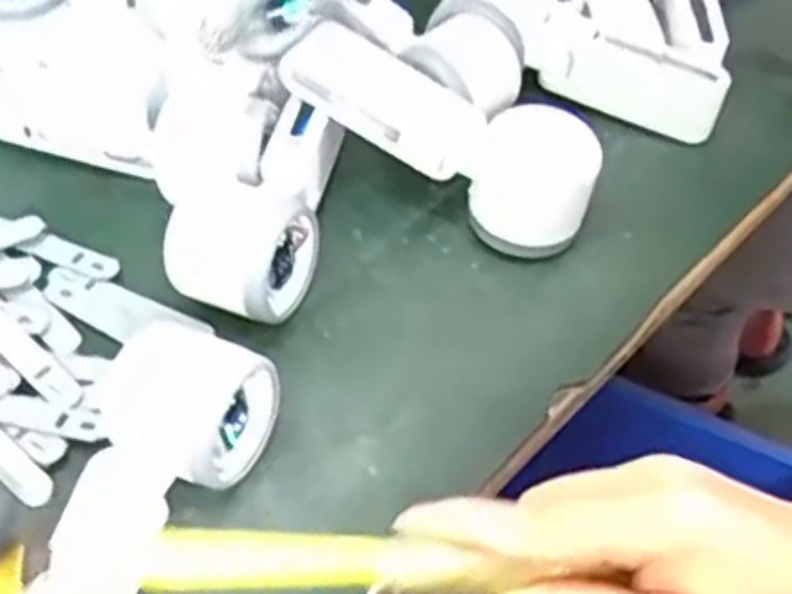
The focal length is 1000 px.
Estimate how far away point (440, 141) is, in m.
0.49
